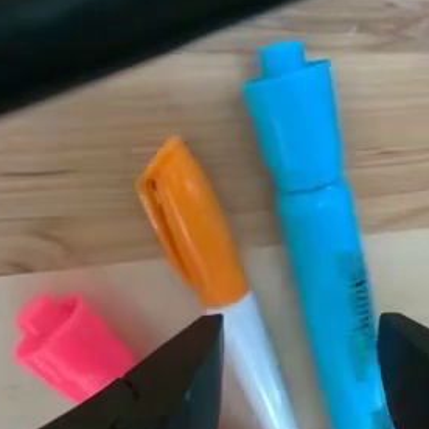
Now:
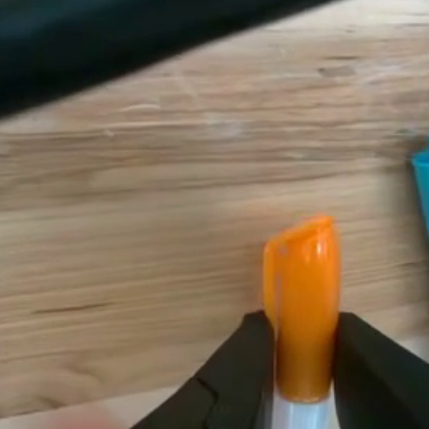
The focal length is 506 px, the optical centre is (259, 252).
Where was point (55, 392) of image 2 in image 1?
[24, 258]
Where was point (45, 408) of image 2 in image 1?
[14, 272]
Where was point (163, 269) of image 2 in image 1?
[129, 139]
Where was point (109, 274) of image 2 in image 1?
[73, 140]
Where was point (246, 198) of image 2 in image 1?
[215, 68]
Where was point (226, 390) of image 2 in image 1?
on the gripper
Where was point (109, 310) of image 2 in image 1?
[74, 178]
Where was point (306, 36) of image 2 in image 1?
out of view
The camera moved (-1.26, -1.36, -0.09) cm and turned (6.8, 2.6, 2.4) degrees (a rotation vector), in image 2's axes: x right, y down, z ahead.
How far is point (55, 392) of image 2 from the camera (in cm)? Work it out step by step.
Same point in image 1: (24, 258)
Lens distortion: small
With the camera's turn undone = (24, 258) rotated by (-6.8, -2.6, -2.4) degrees = (-5, 330)
Parallax in y = 330 - 392 = -62 px
Pixels from centre = 330 - 252 = 78 px
Depth = (focal length * move down - pixels from centre * move ahead) / parallax = (506 * (-1.36) - 78 * (-0.09)) / (-62) = (-688.16 - (-7.02)) / (-62) = -681.14 / (-62) = 11.0 cm
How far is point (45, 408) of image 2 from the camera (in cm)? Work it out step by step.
Same point in image 1: (14, 272)
Lens distortion: small
With the camera's turn undone = (14, 272) rotated by (-6.8, -2.6, -2.4) degrees = (-16, 345)
Parallax in y = 345 - 408 = -63 px
Pixels from centre = 345 - 252 = 93 px
Depth = (focal length * move down - pixels from centre * move ahead) / parallax = (506 * (-1.36) - 93 * (-0.09)) / (-63) = (-688.16 - (-8.37)) / (-63) = -679.79 / (-63) = 10.8 cm
